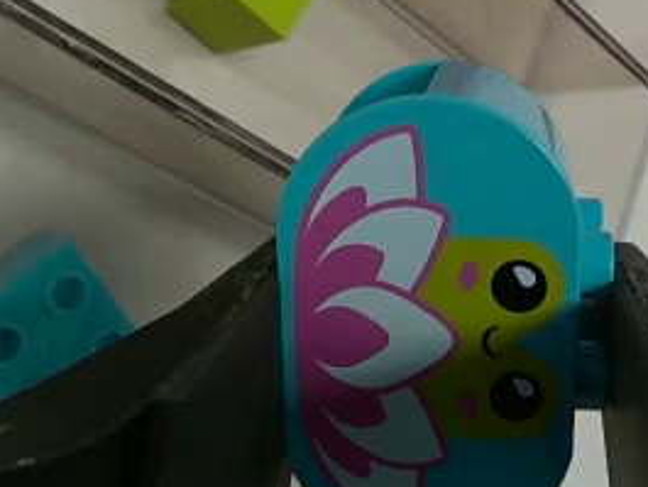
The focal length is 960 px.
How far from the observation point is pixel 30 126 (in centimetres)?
23.5

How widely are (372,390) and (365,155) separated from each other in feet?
0.102

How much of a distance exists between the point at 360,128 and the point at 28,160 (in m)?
0.135

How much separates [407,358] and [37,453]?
0.063 m

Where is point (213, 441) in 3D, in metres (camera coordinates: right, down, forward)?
(-0.010, 0.020, 0.101)

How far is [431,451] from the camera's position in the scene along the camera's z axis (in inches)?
5.12

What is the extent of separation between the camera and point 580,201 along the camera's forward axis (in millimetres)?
133

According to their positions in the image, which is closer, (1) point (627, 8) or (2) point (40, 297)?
(2) point (40, 297)

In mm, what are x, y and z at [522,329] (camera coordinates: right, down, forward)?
(26, 11, 123)

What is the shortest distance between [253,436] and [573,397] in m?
0.041

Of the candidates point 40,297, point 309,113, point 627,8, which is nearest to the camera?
point 40,297

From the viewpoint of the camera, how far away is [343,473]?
13.4 centimetres

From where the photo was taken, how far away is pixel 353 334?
0.128 metres

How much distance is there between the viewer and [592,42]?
26.1cm

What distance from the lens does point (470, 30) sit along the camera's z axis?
0.946 feet

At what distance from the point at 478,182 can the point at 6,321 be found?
4.94 inches

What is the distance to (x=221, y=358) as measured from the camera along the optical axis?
0.338ft

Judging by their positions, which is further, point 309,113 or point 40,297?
point 309,113

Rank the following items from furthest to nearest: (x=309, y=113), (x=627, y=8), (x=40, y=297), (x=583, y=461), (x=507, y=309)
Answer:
1. (x=583, y=461)
2. (x=627, y=8)
3. (x=309, y=113)
4. (x=40, y=297)
5. (x=507, y=309)

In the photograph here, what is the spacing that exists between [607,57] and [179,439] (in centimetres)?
21.1

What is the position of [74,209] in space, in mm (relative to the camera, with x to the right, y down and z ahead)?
(-58, -9, 243)

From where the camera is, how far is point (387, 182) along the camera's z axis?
12.3 cm
